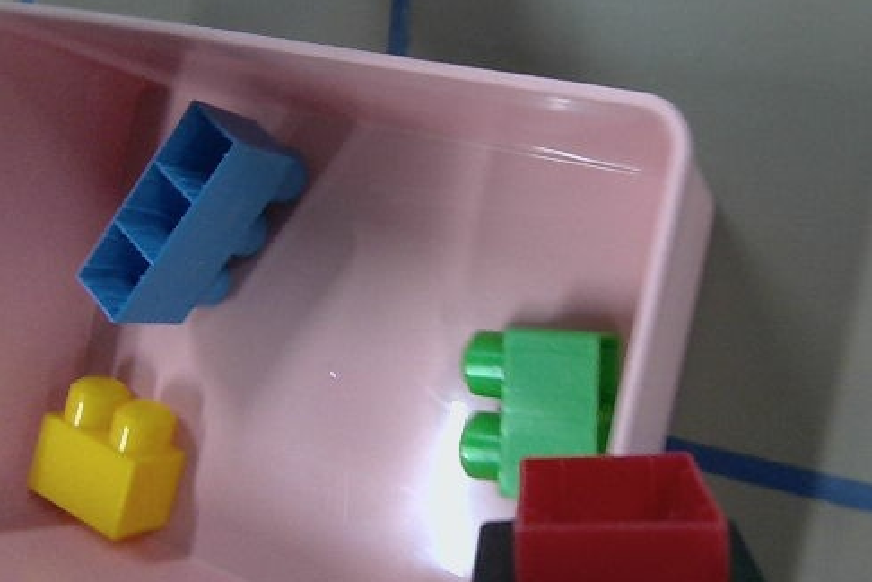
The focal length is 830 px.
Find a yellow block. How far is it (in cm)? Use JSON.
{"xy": [106, 460], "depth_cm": 38.2}
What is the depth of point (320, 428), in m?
0.380
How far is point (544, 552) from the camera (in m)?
0.126
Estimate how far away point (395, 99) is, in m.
0.311
